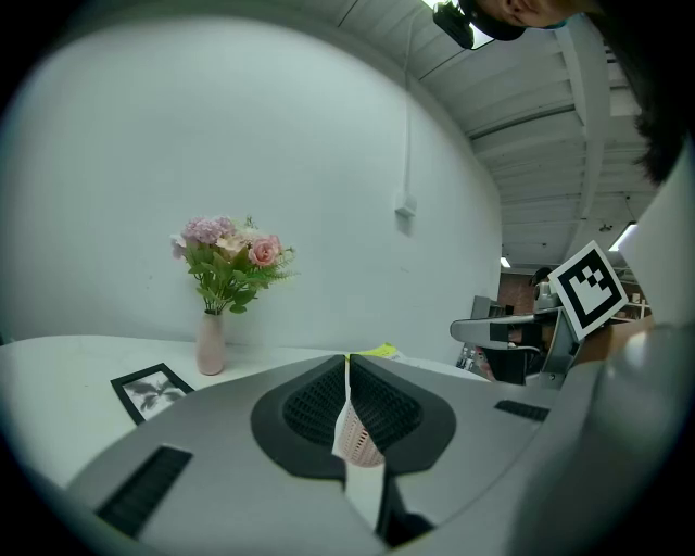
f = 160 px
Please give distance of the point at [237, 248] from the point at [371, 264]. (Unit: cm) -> 46 centimeters.
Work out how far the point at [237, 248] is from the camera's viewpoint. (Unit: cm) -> 24 centimeters.
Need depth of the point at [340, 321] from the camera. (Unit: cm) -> 55 centimeters.
